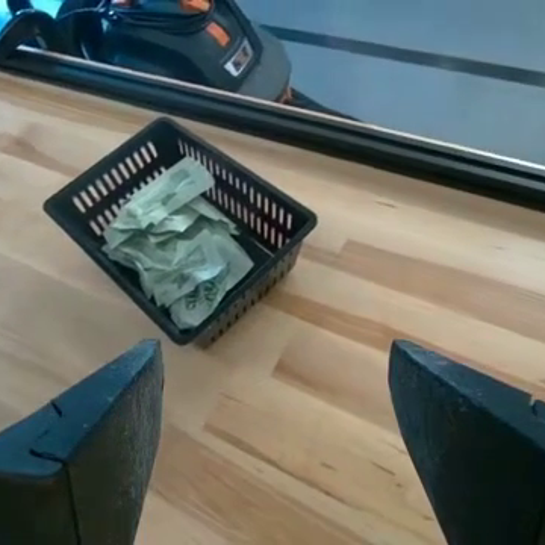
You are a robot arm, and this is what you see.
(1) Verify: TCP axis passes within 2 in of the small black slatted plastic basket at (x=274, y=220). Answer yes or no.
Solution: Yes
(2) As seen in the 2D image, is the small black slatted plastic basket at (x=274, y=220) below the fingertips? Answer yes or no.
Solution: No
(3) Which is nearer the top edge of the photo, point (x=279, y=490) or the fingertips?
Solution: The fingertips
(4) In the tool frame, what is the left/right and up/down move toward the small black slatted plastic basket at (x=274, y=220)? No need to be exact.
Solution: Right: 1 in, down: 1 in
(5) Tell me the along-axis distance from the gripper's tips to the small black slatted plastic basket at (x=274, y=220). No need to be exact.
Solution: About 9 in
